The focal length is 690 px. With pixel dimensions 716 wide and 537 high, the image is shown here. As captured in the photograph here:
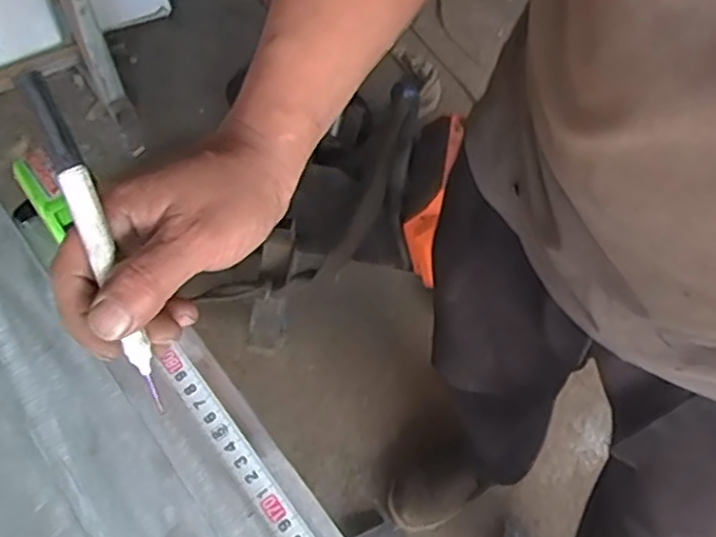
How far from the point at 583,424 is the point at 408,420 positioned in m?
0.339

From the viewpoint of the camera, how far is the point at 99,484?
360 millimetres

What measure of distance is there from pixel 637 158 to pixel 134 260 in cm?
22.5

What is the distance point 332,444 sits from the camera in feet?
4.262

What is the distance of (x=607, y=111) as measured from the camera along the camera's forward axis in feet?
0.979

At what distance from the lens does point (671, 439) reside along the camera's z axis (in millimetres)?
566

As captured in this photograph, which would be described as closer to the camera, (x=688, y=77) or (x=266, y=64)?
(x=688, y=77)

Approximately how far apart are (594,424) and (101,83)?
51.07 inches

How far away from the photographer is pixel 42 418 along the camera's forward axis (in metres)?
0.373

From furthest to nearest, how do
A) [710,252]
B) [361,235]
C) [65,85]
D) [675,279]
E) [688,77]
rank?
[65,85] > [361,235] > [675,279] > [710,252] > [688,77]

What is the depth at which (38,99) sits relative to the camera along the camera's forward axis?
0.961ft

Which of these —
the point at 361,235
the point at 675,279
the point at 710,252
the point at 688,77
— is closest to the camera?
the point at 688,77

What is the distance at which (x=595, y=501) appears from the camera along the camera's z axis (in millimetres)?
892

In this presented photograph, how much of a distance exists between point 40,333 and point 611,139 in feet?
1.055

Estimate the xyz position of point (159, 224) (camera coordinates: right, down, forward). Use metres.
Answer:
(-0.092, -0.020, 0.322)

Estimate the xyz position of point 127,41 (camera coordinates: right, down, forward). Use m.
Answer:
(-0.583, -0.575, 1.764)

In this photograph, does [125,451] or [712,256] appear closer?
[712,256]

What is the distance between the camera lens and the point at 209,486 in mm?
361

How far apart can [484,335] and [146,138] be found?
3.821 ft

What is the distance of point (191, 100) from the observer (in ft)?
5.428

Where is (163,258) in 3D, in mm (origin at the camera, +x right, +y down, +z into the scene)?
(-87, -4, 312)

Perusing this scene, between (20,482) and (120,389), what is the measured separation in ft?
0.216

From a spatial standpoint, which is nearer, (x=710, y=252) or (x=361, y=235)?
(x=710, y=252)
